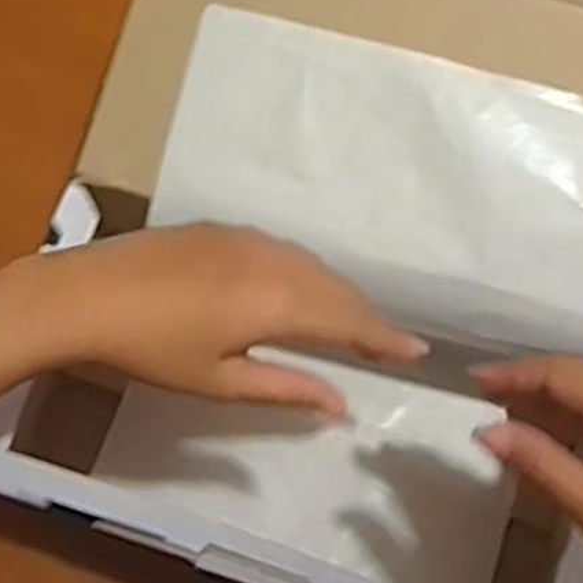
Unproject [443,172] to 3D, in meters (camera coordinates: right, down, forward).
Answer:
(0.069, -0.054, 0.430)

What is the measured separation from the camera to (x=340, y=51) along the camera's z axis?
1.425 feet

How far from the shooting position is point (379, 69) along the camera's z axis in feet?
1.417

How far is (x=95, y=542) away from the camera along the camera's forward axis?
1.691 ft

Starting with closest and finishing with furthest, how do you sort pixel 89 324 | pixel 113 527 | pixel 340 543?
pixel 89 324
pixel 113 527
pixel 340 543

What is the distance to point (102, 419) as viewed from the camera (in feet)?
1.683

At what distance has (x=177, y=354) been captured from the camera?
34.4 cm

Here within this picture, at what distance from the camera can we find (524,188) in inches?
16.83

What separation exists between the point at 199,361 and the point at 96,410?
7.23 inches

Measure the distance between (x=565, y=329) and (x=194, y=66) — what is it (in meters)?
0.208

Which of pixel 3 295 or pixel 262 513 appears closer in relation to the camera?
pixel 3 295

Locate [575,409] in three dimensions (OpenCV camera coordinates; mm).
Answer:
(101, 42, 338)

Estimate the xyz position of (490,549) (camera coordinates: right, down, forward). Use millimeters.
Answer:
(103, 133, 493)

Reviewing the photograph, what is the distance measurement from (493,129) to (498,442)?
0.151 meters

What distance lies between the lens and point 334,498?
50.2cm

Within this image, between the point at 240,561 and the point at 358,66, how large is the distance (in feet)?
0.739

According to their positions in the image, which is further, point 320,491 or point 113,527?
point 320,491

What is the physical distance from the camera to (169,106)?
0.450 metres

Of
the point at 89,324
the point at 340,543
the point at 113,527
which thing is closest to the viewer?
the point at 89,324

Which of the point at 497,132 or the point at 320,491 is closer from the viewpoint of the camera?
the point at 497,132

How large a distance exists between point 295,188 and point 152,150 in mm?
71

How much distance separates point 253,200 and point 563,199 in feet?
0.461

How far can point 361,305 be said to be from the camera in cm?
37.3
